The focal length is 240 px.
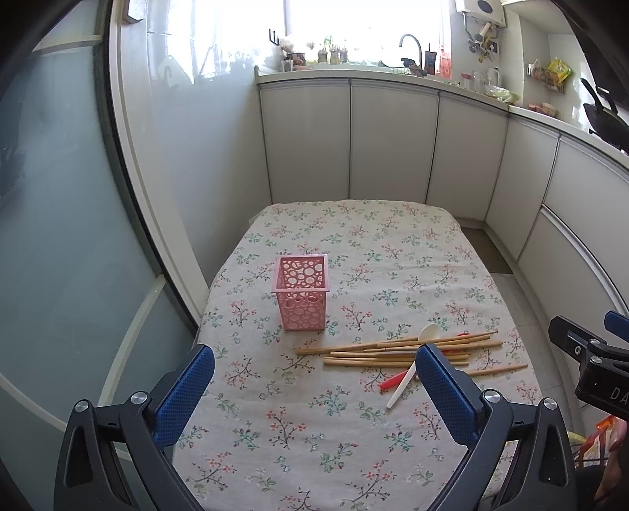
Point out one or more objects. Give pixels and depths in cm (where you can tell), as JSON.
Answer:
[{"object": "glass partition", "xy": [59, 236]}, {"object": "pink perforated holder", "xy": [302, 298], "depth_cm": 34.0}, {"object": "floral tablecloth", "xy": [354, 252], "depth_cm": 55.4}, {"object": "red utensil", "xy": [393, 380], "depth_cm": 31.7}]

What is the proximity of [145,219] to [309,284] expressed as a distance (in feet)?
0.922

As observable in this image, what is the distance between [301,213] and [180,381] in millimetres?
656

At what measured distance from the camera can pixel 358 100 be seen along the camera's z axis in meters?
0.838

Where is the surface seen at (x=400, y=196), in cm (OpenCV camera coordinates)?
(43.1, -40.4, 113.4)

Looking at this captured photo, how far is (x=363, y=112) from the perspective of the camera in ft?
2.869

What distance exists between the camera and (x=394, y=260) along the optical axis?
0.530m

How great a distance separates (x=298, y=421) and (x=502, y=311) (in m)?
0.444

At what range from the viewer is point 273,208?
2.351 ft

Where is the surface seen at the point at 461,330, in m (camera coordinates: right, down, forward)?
(0.265, 0.099, 0.376)

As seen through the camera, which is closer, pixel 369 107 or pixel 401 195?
pixel 369 107

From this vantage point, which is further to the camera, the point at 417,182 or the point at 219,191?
the point at 417,182

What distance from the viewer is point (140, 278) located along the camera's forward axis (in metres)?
0.277

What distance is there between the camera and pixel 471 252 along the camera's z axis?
53.8 centimetres

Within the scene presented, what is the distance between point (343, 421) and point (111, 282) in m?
0.351

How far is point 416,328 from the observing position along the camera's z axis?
0.391m

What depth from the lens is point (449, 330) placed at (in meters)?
0.378

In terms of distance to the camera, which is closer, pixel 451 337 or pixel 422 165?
pixel 451 337
